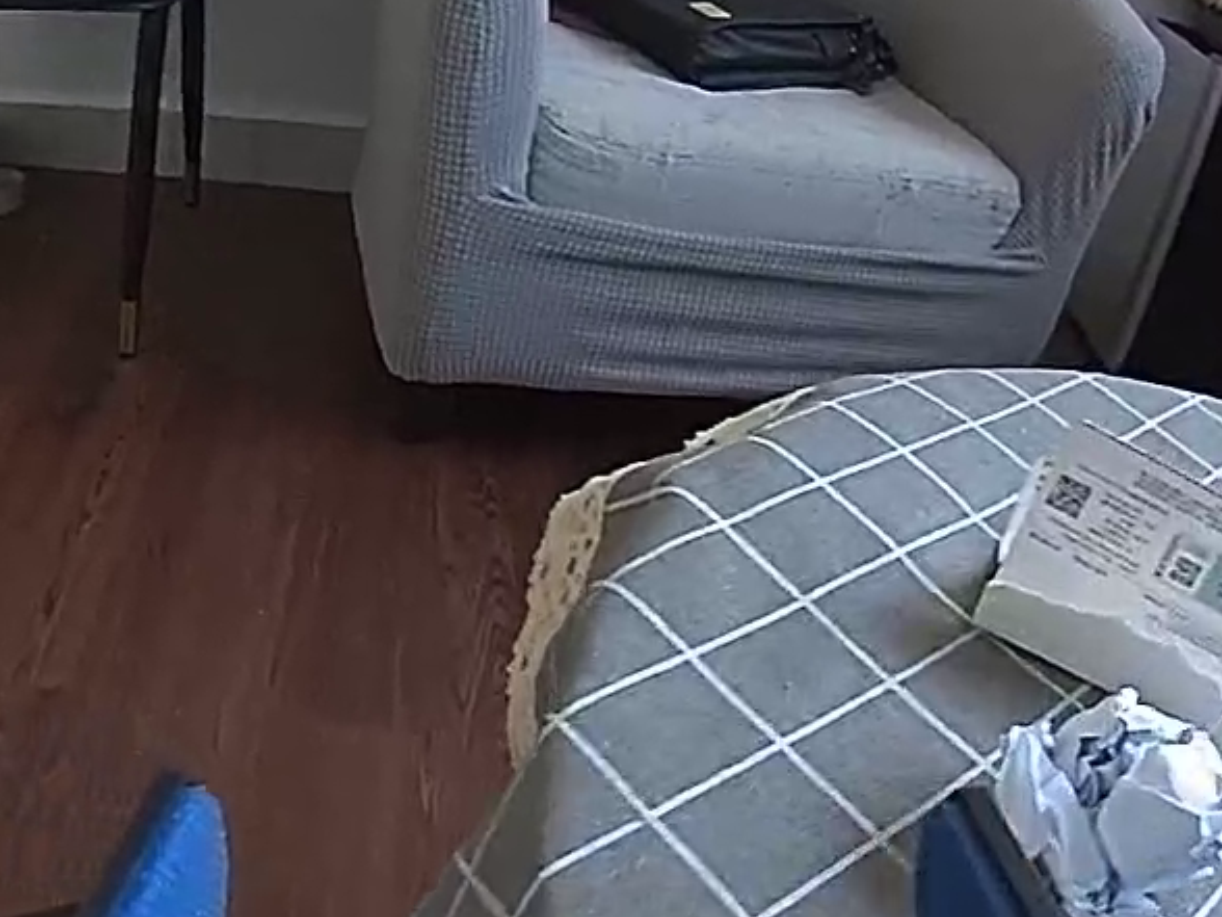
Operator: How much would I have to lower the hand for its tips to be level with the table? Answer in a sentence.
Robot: The tips are 10.5 cm up.
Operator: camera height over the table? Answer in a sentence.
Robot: The camera is at 20.8 cm.
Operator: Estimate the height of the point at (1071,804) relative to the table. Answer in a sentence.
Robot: It's 1.8 cm up.
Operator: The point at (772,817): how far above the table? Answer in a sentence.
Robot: It's 0.0 cm up.
